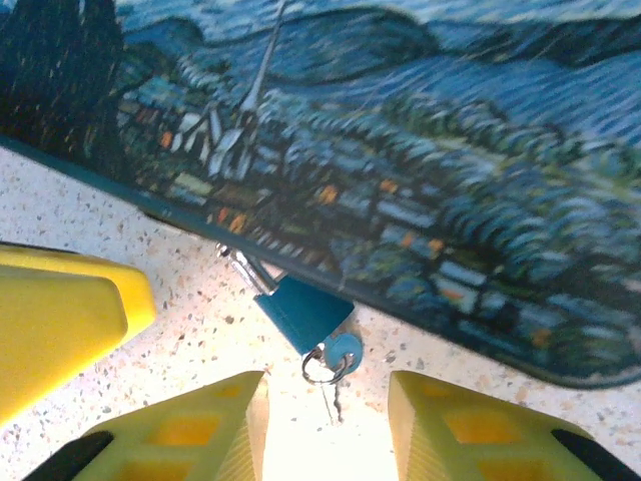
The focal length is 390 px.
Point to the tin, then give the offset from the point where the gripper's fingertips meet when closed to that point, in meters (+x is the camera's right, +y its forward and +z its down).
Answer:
(401,151), offset (0.011, -0.031, -0.049)

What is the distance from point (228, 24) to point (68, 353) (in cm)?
7.2

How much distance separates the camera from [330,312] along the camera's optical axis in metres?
0.128

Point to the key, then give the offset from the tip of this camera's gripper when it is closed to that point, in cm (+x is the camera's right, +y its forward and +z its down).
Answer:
(339,353), offset (0.5, 4.2, 0.3)

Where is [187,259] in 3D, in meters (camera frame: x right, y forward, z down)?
(-0.055, 0.161, 0.006)

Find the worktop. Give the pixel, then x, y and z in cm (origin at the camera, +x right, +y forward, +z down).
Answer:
(120, 229), at (-9.0, 17.4, -0.6)

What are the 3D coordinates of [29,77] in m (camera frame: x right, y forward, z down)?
(-0.068, 0.090, -0.039)

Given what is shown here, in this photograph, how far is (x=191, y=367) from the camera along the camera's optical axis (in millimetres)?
155

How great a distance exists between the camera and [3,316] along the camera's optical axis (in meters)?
0.069

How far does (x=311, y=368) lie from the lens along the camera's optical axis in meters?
0.140

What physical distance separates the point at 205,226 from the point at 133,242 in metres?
0.116

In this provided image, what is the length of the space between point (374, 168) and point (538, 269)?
0.028 m

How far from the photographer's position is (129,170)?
0.079 meters

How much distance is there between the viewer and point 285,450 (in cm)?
14.0

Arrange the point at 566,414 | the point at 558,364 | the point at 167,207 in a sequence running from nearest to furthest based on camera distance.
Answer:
the point at 558,364 < the point at 167,207 < the point at 566,414

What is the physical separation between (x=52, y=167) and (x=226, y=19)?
0.050m

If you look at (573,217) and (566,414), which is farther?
(566,414)

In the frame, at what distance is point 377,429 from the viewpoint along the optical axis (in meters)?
0.131

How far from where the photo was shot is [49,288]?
76mm

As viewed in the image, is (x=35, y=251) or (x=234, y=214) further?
(x=35, y=251)
